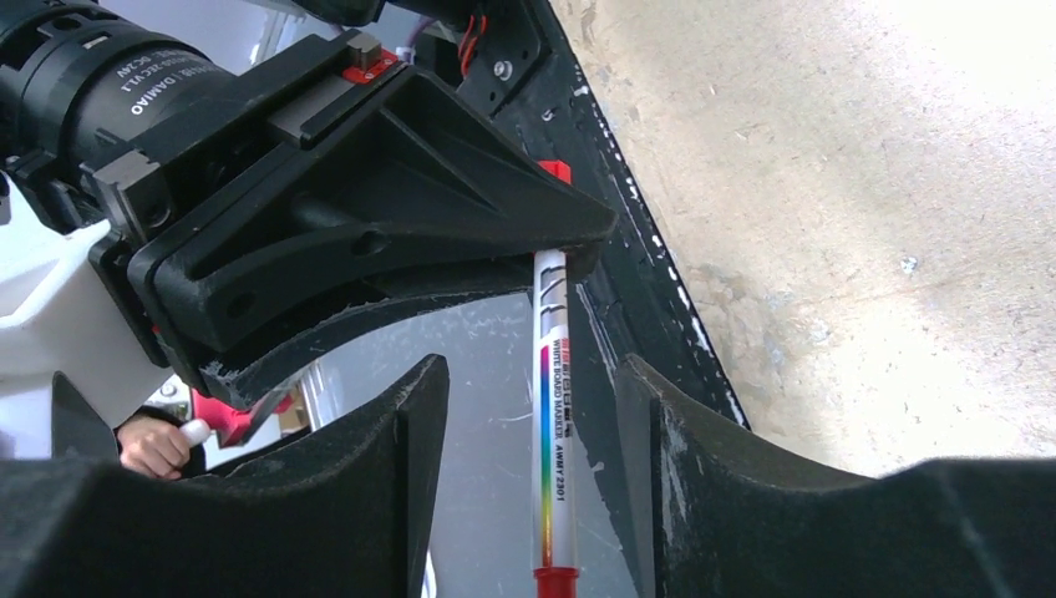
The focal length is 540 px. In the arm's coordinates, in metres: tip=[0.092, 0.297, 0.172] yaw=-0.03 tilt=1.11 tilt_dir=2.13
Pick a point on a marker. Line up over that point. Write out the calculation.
Marker: at (552, 412)
Where the gripper would land: (786, 366)
Gap right in the image ≈ 0.014 m, after correcting for the viewing angle (in raw pixels, the point is left of the landing spot)
Gap up in the image ≈ -0.001 m
Image right, in the arm's axes = (cos(yaw), sin(yaw)) = (cos(-0.03), sin(-0.03)) = (1.000, -0.030)
Image up, in the arm's axes = (-sin(yaw), cos(yaw)) = (0.030, 1.000)
Move = gap right × image right + gap up × image up = 0.014 × (1.000, -0.030) + (-0.001) × (0.030, 1.000) = (0.014, -0.001) m
Goal = tip + move = (0.092, 0.297) + (0.014, -0.001) = (0.106, 0.296) m
Distance to move = √(0.014² + (-0.001)²) = 0.014 m
Lined up to begin with (within 0.02 m)? 0.014 < 0.02, so yes
